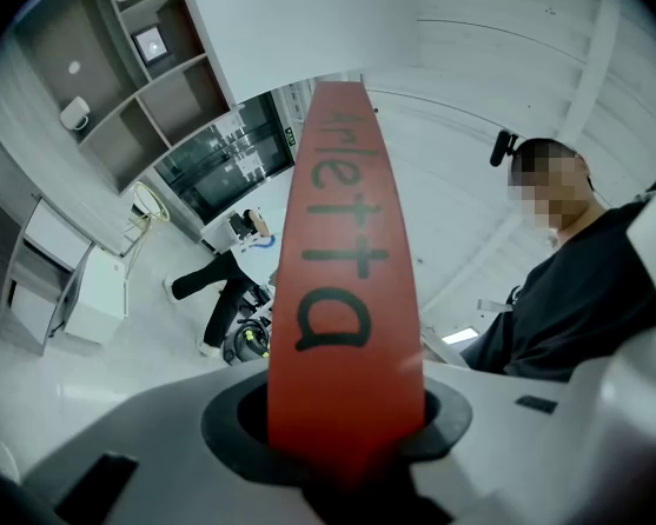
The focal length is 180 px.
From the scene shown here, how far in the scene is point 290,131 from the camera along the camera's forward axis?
2.691m

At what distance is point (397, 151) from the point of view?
6.361 feet

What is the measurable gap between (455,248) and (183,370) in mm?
3271

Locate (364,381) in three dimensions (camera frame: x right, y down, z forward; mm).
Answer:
(13, 44, 57)

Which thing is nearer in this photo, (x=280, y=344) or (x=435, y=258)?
(x=280, y=344)

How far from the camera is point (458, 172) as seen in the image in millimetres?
1522

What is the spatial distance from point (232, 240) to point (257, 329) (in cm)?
271.2

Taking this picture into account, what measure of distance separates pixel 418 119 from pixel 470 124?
21.78 inches

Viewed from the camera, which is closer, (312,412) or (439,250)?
(312,412)

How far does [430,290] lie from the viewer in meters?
3.116

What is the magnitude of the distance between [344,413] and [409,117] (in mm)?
2373

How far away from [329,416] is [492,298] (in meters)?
3.050

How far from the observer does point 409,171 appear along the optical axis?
2.008 metres

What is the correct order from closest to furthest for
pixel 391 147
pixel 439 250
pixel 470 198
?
pixel 470 198
pixel 391 147
pixel 439 250

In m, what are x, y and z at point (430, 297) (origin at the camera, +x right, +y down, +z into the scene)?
(2.068, 0.701, 3.241)

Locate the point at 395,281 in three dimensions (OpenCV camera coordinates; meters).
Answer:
(0.027, 0.008, 0.067)

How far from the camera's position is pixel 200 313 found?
181.1 centimetres

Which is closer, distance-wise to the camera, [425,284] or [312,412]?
[312,412]

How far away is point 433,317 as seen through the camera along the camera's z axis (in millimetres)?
3432

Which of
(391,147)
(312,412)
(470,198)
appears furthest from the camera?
(391,147)

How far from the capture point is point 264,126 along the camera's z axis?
295.6 centimetres

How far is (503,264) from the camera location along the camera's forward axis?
1584 mm

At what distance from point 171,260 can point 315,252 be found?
9.002 feet
